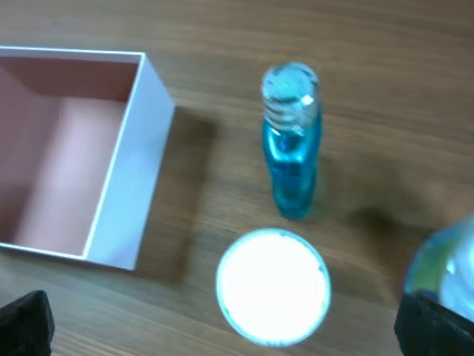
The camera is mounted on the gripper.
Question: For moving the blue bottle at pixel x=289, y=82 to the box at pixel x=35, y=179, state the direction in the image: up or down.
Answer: down

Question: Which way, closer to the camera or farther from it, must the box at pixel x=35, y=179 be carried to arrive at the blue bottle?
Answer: closer

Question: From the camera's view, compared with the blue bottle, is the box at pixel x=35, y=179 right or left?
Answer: left

